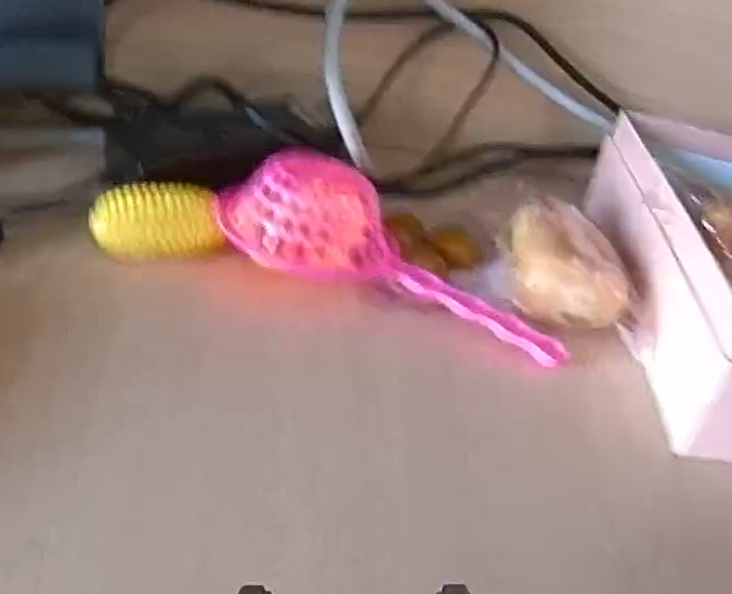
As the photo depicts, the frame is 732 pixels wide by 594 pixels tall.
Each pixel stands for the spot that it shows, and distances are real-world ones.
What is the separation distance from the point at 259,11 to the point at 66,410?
24.0 cm

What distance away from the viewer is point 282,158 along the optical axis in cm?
33.3

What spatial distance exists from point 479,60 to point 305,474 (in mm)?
264

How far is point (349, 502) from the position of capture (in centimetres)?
25.3

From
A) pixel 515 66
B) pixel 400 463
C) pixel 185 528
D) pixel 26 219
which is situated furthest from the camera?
pixel 515 66

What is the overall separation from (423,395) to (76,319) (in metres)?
0.138

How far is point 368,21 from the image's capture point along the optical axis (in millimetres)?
411

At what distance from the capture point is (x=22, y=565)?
212mm

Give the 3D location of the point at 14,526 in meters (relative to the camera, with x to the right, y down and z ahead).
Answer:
(-0.107, 0.067, 0.222)

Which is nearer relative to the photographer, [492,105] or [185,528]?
[185,528]

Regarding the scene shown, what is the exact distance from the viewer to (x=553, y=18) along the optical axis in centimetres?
41.9

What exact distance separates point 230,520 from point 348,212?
0.141 metres

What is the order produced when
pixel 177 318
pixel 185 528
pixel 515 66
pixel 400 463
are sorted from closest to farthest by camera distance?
pixel 185 528
pixel 400 463
pixel 177 318
pixel 515 66

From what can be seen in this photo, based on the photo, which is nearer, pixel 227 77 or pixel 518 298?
pixel 518 298

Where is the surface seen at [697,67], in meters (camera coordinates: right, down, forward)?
(0.194, -0.140, 0.437)

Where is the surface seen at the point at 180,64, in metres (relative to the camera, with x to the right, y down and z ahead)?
(-0.099, -0.127, 0.416)

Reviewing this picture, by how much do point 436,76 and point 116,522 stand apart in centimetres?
29.8

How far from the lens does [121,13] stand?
0.397 metres

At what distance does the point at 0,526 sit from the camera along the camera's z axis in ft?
0.725

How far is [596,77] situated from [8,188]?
12.64 inches

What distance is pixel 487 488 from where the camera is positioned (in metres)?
0.268

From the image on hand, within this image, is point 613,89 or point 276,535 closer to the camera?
point 276,535

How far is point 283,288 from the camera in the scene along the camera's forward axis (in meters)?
0.340
